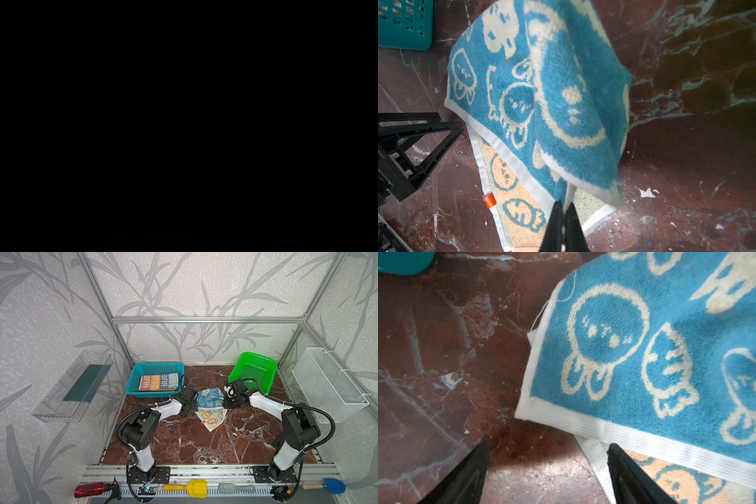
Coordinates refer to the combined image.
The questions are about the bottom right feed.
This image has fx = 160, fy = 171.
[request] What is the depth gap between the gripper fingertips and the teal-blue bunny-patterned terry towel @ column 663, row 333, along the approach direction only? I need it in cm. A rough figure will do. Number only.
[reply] 3
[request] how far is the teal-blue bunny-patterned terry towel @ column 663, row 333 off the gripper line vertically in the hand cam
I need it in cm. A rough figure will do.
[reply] up 6
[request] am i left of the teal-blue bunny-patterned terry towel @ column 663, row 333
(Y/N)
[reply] Y
